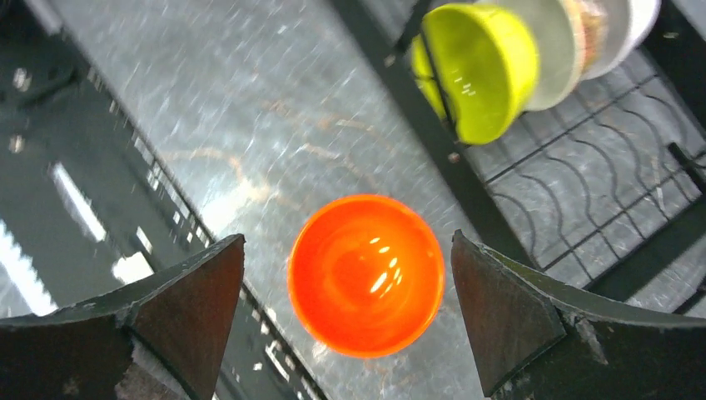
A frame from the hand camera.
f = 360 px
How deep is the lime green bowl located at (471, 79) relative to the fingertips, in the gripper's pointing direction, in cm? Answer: 20.2 centimetres
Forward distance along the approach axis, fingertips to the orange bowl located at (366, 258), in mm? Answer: 62 millimetres
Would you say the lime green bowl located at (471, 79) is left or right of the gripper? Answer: Right
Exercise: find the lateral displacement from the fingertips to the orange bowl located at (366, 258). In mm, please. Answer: Right by 14 millimetres
